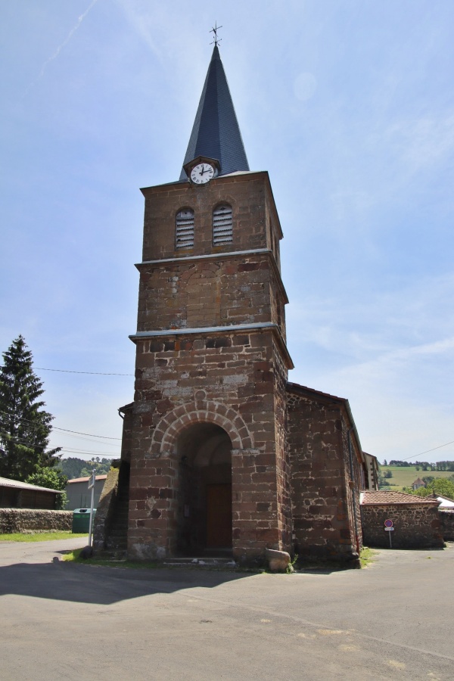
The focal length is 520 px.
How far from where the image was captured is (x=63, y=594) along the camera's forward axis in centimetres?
834

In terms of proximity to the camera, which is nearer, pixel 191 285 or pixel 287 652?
pixel 287 652

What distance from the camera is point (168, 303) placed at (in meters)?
15.2

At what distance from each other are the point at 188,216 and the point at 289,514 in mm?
9371

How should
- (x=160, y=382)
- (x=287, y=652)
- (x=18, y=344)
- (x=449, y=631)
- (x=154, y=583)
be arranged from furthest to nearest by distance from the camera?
1. (x=18, y=344)
2. (x=160, y=382)
3. (x=154, y=583)
4. (x=449, y=631)
5. (x=287, y=652)

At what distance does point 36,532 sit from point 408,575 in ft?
65.6

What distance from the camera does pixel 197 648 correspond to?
17.3 ft

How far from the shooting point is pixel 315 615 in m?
7.02

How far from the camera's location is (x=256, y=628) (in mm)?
6250

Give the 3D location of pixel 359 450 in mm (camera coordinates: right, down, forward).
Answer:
(6850, 5712, 27094)

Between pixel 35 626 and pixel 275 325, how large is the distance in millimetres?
9455

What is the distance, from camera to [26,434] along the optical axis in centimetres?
3725

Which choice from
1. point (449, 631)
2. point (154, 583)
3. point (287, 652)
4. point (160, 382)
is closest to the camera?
point (287, 652)

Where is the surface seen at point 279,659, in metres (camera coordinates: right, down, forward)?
(0.50, 3.05, 4.99)

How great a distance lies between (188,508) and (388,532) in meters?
15.1

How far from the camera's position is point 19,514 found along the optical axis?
24.9 m

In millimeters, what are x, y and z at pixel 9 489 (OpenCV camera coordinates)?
(-11918, 8145, 28609)

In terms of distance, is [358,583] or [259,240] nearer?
[358,583]

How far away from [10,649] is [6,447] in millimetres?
33871

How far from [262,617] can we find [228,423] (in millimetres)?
6852

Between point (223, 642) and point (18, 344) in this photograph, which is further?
point (18, 344)

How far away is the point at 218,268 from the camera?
15.2 m

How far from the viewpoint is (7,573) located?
34.4 feet
